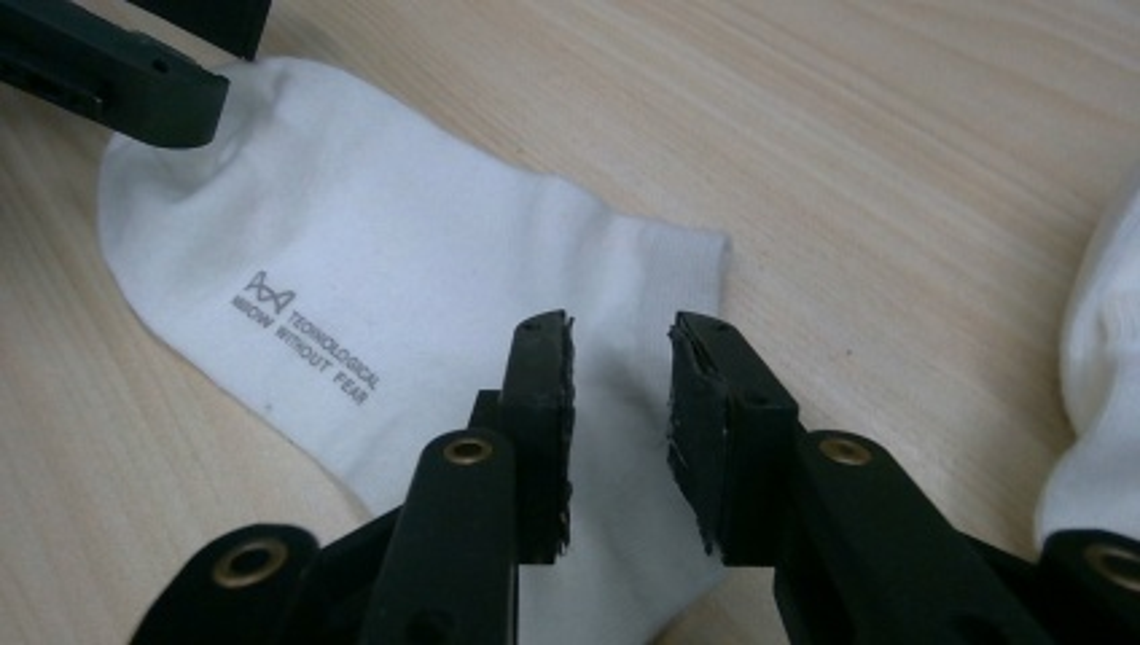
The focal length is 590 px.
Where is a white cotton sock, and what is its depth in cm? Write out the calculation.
Location: (334, 251)
Opposite edges: (326, 465), (563, 183)
Size in the image = sqrt((563 - 326)^2 + (465 - 183)^2) = 368 px
Real size ≈ 8.2 cm
Depth = focal length * real size / size in the image = 590 * 8.2 / 368 = 13.1 cm
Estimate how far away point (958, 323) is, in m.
0.12
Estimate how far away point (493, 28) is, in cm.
16.8
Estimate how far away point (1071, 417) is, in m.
0.11
